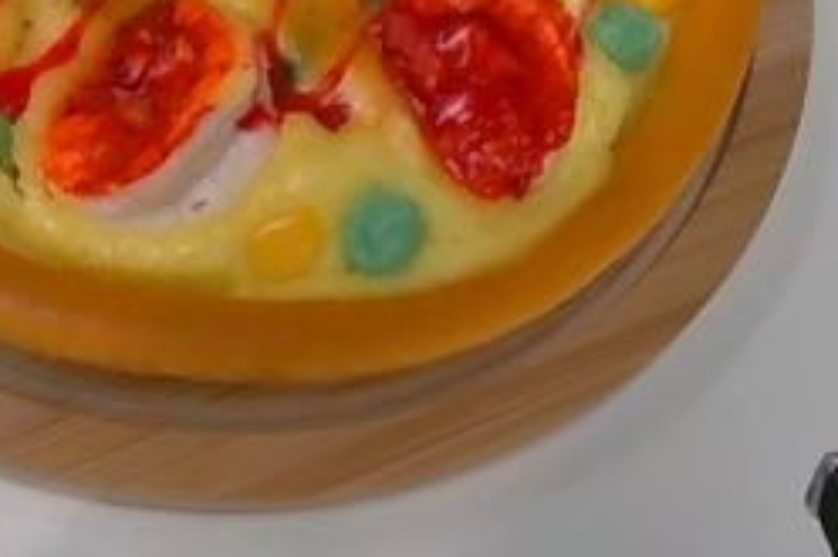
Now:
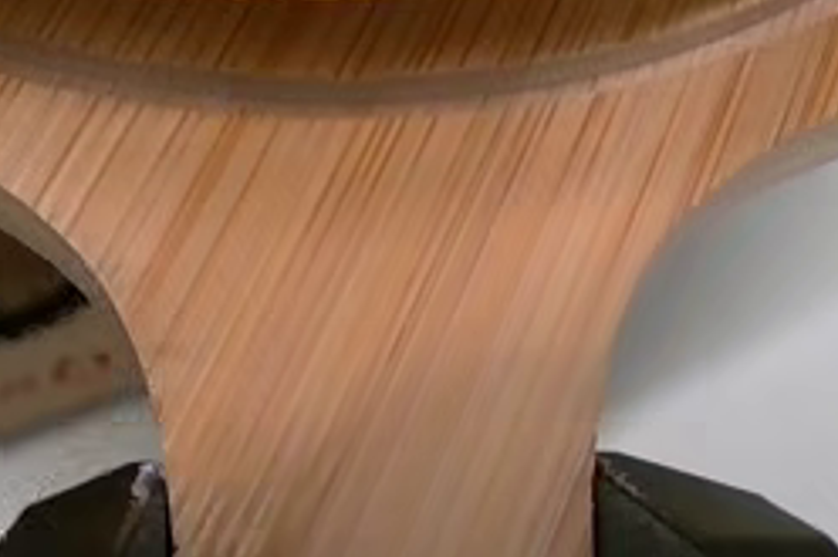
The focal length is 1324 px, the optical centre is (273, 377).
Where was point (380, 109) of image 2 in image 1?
moved
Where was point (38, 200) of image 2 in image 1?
moved
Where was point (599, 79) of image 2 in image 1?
moved
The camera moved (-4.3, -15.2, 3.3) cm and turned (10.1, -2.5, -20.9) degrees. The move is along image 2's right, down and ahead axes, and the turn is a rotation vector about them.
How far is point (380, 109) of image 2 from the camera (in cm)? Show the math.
Same point in image 1: it moved, so can't triangulate
Depth by eye ≈ 10.6 cm
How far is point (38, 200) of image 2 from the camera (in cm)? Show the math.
Same point in image 1: it moved, so can't triangulate
Depth by eye ≈ 10.4 cm
